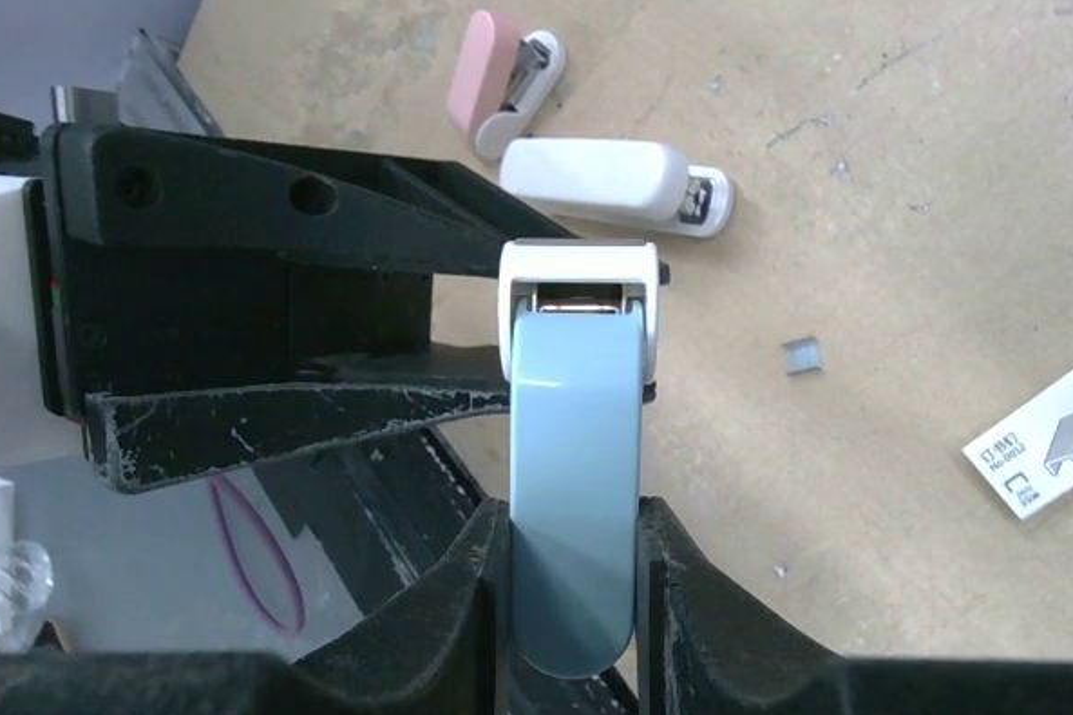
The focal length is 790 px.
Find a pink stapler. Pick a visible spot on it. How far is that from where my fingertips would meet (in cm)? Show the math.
Where the fingertips would meet: at (575, 511), depth ≈ 15.0 cm
Pink stapler: at (509, 73), depth ≈ 37.3 cm
Forward = object depth − fingertip depth = 37.3 − 15.0 = 22.3 cm
Right of the fingertips ≈ -3.4 cm
Down from the fingertips ≈ -18.5 cm
Distance = √(forward² + right² + down²) = √(22.3² + (-3.4)² + (-18.5)²) = 29.2 cm
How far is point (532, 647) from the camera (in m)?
0.135
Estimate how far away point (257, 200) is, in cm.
16.0
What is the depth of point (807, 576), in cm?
32.2
